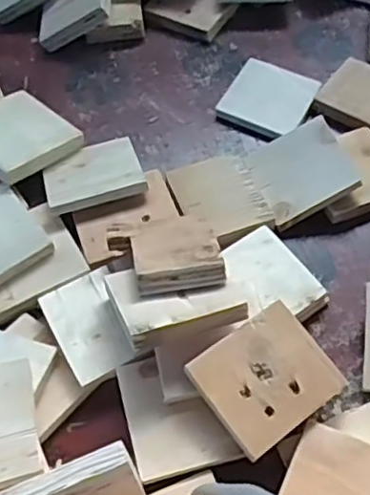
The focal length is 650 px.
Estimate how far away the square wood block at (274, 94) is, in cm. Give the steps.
Endpoints: (230, 84), (306, 114)
True span ~ 8.8 cm
Apparent span = sqrt((306 - 230)**2 + (114 - 84)**2) = 82 px
Distance from the camera = focal length * true span / apparent span = 650 * 8.8 / 82 = 69.8 cm
